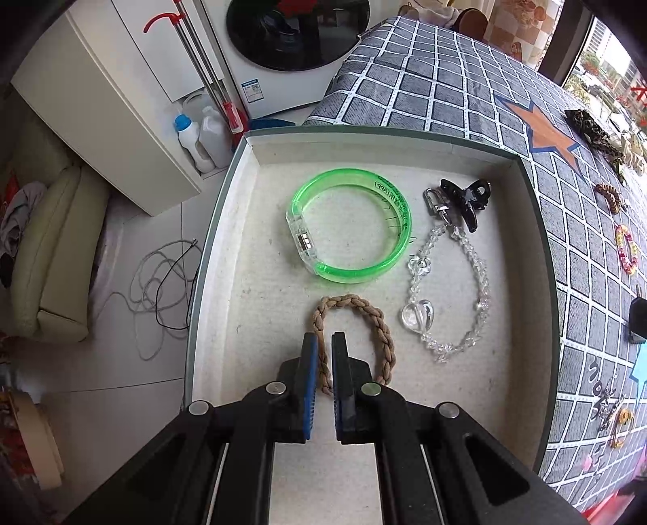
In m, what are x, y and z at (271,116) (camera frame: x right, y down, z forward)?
(-0.246, -0.720, 0.941)

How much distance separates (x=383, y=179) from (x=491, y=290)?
0.10 meters

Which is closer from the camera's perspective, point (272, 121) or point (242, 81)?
point (242, 81)

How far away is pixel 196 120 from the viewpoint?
0.72 metres

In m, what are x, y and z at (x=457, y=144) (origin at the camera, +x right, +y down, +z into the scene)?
(0.094, -0.094, 0.143)

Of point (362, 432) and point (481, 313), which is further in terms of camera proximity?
point (481, 313)

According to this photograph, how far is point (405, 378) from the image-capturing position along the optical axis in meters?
0.13

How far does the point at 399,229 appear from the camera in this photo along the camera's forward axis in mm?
153

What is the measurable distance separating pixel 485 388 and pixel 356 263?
4.58 inches

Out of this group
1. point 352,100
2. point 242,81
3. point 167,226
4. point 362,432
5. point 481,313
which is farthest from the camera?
point 167,226

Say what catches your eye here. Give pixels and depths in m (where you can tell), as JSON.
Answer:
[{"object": "brown braided bracelet", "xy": [380, 323]}, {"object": "shallow tray", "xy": [538, 282], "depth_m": 0.119}, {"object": "green bangle", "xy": [352, 226]}, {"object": "clear crystal bead chain", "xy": [449, 290]}]

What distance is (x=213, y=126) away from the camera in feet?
2.32

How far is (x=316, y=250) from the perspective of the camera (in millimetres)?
154

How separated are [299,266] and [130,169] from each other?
875 mm

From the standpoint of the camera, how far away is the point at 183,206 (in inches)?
34.19

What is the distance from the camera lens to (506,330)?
13.1 cm

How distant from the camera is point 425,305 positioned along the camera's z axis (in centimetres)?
13.9

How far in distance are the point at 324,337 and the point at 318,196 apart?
0.311 ft
